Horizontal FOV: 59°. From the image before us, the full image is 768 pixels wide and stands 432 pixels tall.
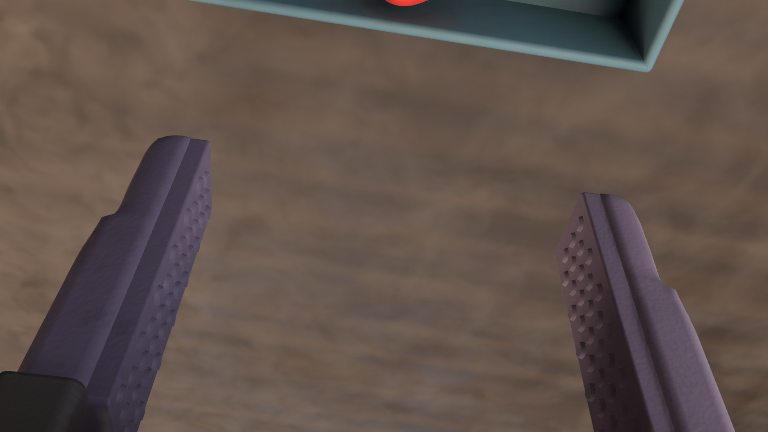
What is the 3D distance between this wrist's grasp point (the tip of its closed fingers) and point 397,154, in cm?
24.5

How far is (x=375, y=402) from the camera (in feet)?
1.765

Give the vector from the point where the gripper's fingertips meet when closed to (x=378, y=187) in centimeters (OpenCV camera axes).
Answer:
(-0.5, -1.3, 26.0)

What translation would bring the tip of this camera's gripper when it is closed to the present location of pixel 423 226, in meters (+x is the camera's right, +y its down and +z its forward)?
(0.022, 0.010, 0.279)

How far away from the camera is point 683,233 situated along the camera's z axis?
1.329ft

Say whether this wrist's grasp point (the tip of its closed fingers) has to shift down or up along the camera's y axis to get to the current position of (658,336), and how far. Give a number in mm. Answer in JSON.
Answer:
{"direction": "down", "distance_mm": 21}

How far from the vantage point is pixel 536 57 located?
331 mm

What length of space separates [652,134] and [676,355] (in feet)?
0.937

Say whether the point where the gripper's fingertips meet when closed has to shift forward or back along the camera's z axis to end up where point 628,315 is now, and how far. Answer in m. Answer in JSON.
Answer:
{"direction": "back", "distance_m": 0.026}

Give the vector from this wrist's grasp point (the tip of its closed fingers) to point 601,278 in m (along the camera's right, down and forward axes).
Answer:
(0.035, 0.014, -0.018)

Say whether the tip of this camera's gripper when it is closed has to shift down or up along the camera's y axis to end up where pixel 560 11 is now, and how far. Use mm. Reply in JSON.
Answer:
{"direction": "up", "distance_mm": 88}

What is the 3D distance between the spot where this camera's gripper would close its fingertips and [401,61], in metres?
0.218

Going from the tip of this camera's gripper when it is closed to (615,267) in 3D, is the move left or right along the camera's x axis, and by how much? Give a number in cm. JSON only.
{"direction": "right", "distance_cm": 3.7}

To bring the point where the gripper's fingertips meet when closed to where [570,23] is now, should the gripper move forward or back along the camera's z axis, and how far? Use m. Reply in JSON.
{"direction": "forward", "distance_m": 0.164}

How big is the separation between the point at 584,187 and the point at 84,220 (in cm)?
30.1

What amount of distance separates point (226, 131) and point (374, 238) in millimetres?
112

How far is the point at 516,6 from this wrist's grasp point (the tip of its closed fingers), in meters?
0.199

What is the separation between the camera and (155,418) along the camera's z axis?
1.857 feet

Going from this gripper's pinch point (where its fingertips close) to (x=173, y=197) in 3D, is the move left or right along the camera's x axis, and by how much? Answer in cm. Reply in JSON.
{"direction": "left", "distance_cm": 3.6}

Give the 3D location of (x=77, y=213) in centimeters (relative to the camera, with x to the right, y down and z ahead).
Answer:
(-18.7, -0.2, 41.3)
